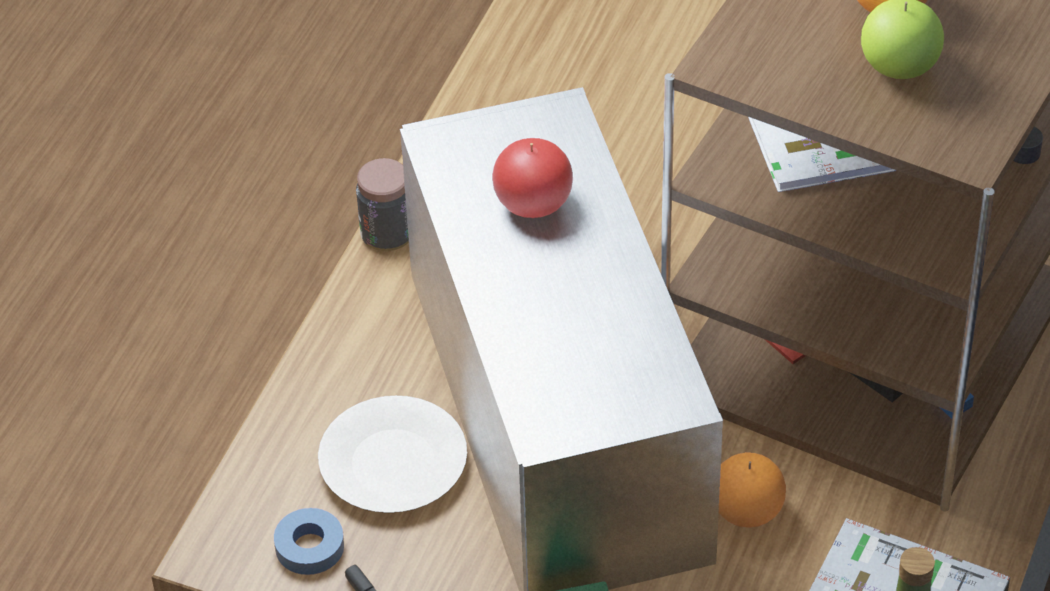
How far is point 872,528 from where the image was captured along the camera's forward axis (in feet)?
9.299

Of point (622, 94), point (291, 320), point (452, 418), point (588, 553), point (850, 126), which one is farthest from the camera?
point (291, 320)

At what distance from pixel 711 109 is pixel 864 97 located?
0.660 metres

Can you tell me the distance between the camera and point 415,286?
313.8 centimetres

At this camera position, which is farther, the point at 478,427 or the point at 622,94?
the point at 622,94

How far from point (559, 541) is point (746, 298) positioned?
32.4cm

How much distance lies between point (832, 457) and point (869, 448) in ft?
0.129

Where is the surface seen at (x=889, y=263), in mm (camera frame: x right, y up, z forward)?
(344, 30, 2728)

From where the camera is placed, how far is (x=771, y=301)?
289.9 cm

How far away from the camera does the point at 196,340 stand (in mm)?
3909

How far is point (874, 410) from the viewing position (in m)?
2.994

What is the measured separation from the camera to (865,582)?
2791 millimetres

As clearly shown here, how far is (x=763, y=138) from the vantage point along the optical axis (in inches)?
111.23

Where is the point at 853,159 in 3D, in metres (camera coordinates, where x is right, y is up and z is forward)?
(0.319, 0.132, 2.803)

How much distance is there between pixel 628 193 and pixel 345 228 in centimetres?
89.1

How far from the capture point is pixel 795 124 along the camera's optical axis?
2.649m

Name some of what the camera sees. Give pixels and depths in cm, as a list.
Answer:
- plate [392, 454]: 298.4 cm
